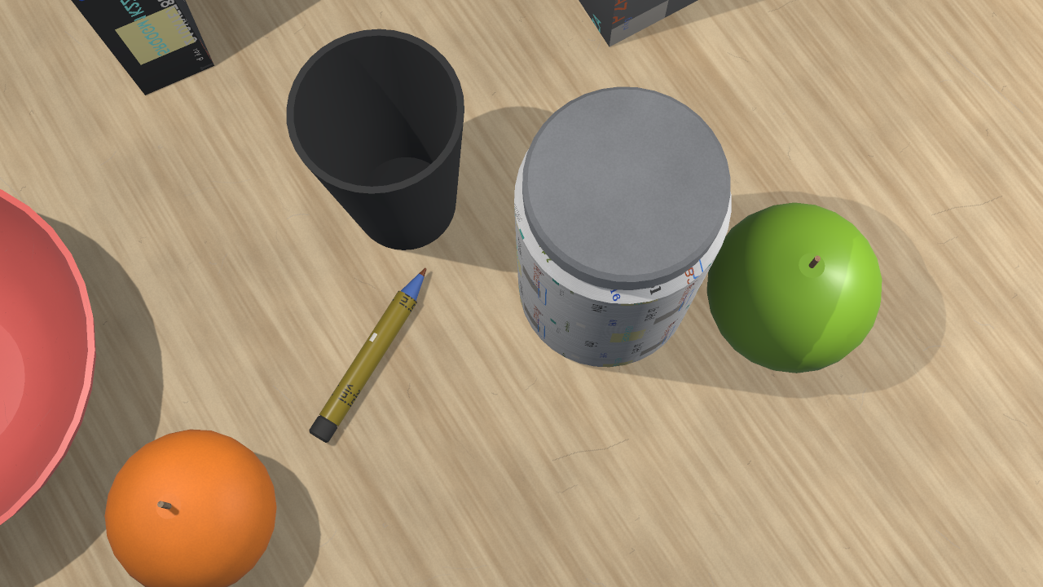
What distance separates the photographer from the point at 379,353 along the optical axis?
20.76 inches

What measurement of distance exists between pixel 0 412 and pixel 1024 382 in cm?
48.8

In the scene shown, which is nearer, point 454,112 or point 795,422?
point 454,112

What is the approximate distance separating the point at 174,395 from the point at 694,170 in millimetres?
279

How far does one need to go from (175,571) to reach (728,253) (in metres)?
0.271

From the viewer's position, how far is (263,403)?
531 millimetres

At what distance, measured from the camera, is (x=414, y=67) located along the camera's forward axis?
477mm

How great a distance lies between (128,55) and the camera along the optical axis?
536 millimetres

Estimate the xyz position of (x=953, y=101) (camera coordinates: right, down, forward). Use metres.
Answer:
(0.221, -0.098, 0.568)

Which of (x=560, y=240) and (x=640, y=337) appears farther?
(x=640, y=337)

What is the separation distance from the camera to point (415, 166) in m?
0.557

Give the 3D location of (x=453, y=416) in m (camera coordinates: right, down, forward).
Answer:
(-0.032, 0.058, 0.528)

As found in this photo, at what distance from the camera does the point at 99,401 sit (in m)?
0.532

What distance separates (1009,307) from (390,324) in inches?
11.81

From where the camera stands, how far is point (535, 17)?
0.583m

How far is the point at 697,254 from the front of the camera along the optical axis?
0.399m
